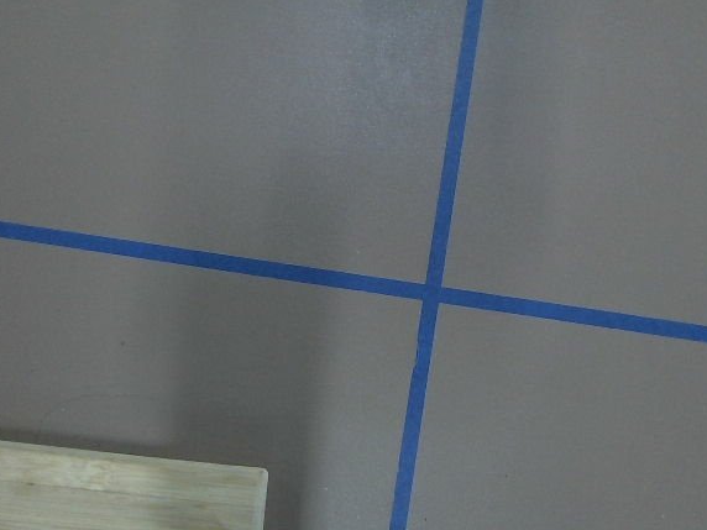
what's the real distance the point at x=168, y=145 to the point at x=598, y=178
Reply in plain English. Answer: 27.7 cm or so.
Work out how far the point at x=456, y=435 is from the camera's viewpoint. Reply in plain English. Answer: The point at x=456, y=435 sits about 35.6 cm away.
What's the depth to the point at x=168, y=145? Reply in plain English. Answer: It's about 36.8 cm away.
